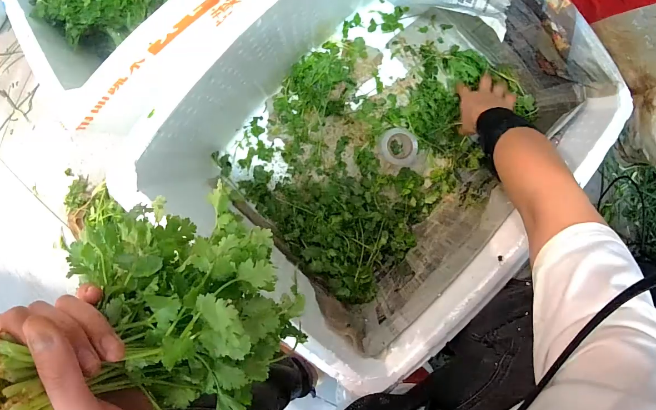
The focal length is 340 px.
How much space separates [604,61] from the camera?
320 mm

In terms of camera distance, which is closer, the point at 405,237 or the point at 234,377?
the point at 234,377

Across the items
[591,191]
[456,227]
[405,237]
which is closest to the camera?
[456,227]

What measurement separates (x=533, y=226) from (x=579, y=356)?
14.4cm

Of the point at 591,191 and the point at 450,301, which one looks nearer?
the point at 450,301

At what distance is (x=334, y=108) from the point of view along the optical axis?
60.2 centimetres

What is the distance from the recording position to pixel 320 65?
56.6 cm

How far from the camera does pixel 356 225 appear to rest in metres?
0.604

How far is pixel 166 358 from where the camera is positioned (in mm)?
151

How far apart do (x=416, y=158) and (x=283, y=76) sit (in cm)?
28.2

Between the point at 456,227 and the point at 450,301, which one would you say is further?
the point at 456,227

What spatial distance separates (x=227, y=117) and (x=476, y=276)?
0.430 meters

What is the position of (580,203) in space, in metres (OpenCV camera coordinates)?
(0.217, -0.009, 0.237)

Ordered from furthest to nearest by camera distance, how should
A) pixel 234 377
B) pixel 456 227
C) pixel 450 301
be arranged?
pixel 456 227
pixel 450 301
pixel 234 377

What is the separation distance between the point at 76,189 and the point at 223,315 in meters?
0.627

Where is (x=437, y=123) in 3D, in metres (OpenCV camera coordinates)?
(0.201, -0.155, 0.599)

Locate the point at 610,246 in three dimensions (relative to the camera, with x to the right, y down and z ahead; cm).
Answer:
(20.5, 2.2, 18.4)

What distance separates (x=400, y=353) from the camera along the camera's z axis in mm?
385

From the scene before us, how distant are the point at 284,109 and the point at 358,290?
0.346 metres

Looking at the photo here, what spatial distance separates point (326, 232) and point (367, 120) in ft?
0.707

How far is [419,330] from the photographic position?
39.4cm

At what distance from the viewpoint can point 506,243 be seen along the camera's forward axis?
1.234 feet

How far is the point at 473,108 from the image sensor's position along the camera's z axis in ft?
1.684
